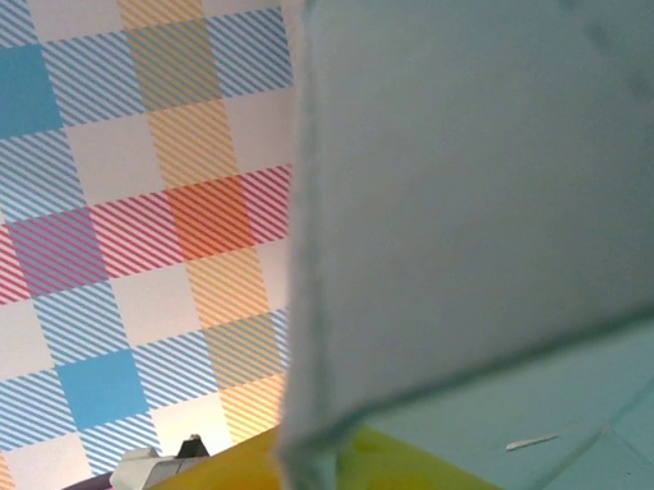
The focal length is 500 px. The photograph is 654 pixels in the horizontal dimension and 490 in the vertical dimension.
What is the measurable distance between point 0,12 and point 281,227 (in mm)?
369

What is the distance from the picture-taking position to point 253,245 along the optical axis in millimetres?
611

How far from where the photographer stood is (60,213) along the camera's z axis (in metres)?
0.550

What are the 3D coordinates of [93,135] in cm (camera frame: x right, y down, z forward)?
(-25.7, -12.0, 54.6)

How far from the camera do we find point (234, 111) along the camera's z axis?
581 millimetres

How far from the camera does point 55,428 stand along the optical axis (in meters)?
0.585

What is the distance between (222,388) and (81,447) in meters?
0.184

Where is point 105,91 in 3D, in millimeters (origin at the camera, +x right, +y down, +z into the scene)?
(-242, -168, 542)

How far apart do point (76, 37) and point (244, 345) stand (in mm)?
396

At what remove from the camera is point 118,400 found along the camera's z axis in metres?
0.599

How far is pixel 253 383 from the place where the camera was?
25.25 inches

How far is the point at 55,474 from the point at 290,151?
48.9 cm

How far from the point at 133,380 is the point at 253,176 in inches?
11.37

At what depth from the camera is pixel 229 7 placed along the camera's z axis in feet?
1.841

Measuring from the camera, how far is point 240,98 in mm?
580

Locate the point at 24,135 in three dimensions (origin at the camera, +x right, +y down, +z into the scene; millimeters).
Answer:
(-324, -117, 529)

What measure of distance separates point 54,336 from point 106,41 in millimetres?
336

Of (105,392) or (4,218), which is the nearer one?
(4,218)

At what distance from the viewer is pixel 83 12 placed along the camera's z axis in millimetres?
525

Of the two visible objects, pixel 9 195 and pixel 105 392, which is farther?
pixel 105 392

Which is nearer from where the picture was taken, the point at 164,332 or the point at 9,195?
the point at 9,195
